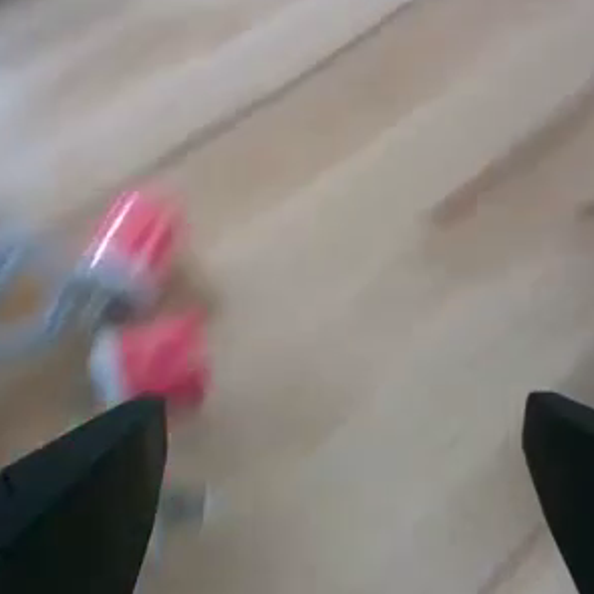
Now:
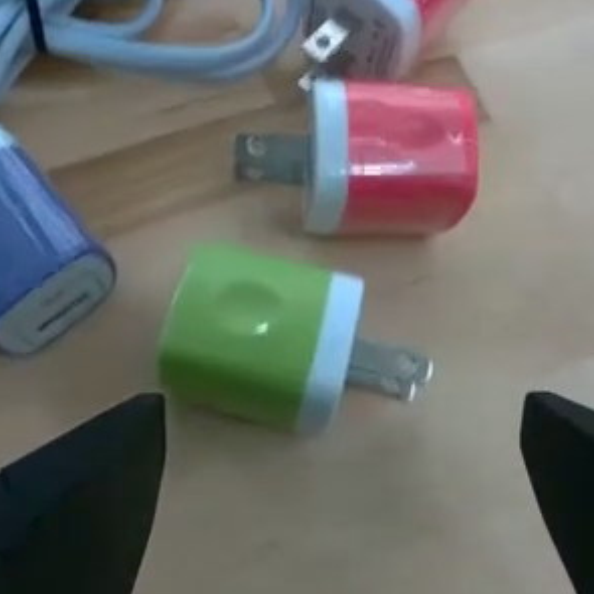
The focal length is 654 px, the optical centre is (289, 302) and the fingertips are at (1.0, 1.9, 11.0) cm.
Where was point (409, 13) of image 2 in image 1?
[141, 272]
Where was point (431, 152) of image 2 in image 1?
[174, 362]
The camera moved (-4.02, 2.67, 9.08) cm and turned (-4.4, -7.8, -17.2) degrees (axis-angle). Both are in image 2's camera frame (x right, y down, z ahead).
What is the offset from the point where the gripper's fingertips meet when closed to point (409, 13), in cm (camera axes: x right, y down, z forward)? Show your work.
Same point in image 1: (141, 272)
Lens distortion: small
With the camera's turn undone = (141, 272) rotated by (4.4, 7.8, 17.2) degrees = (253, 194)
Disparity in y = 194 − 13 = 181 px
Pixels from centre = 194 − 302 = -108 px
Depth = (focal length × move down − pixels from centre × move ahead) / disparity = (654 × 2.67 − (-108) × 9.08) / 181 = (1746.18 − (-980.64)) / 181 = 2726.82 / 181 = 15.1 cm
Right of the camera = (x − centre x) × depth / focal length = (409 − 289) × 15.1 / 654 = 2.8 cm
Down from the camera = (y − centre y) × depth / focal length = (13 − 302) × 15.1 / 654 = -6.7 cm
From the fingertips = (right, down, depth) − fingertips = (2.8, -6.7, 15.1) − (1.0, 1.9, 11.0) = (1.8, -8.6, 4.1) cm
Between the fingers? no
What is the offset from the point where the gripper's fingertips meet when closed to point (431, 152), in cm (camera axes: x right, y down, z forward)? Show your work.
Same point in image 1: (174, 362)
Lens distortion: small
With the camera's turn undone = (174, 362) rotated by (4.4, 7.8, 17.2) degrees = (258, 289)
Disparity in x = 258 − 431 = -173 px
Pixels from centre = 258 − 289 = -31 px
Depth = (focal length × move right − pixels from centre × move ahead) / disparity = (654 × (-4.02) − (-31) × 9.08) / (-173) = (-2629.08 − (-281.48)) / (-173) = -2347.6 / (-173) = 13.6 cm
Right of the camera = (x − centre x) × depth / focal length = (431 − 289) × 13.6 / 654 = 3.0 cm
Down from the camera = (y − centre y) × depth / focal length = (152 − 302) × 13.6 / 654 = -3.1 cm
From the fingertips = (right, down, depth) − fingertips = (3.0, -3.1, 13.6) − (1.0, 1.9, 11.0) = (2.0, -5.0, 2.6) cm
Between the fingers? no
